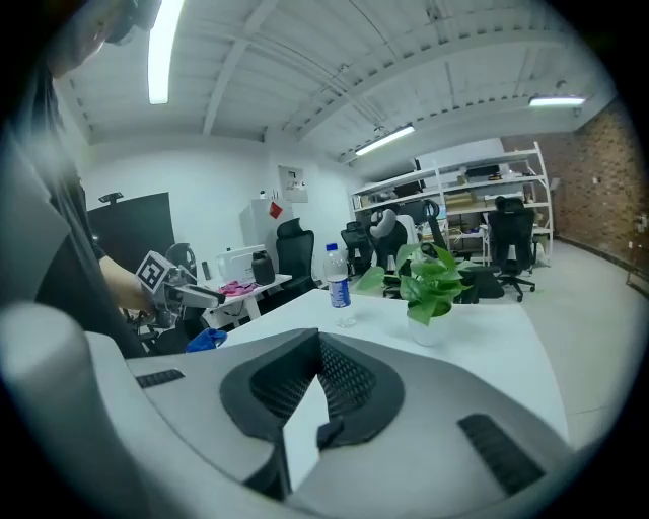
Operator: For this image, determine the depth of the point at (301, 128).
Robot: roughly 2.171 m
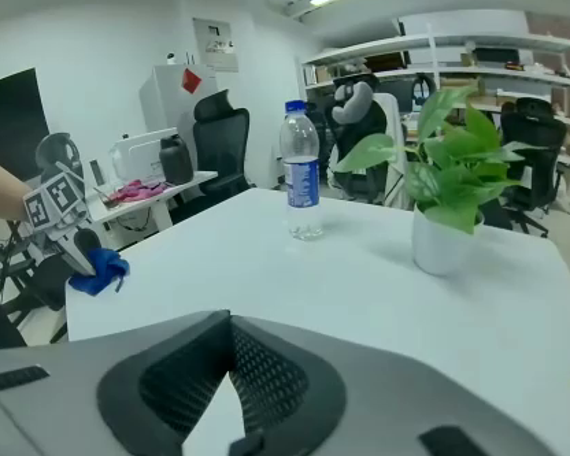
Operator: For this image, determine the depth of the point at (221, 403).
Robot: roughly 0.152 m
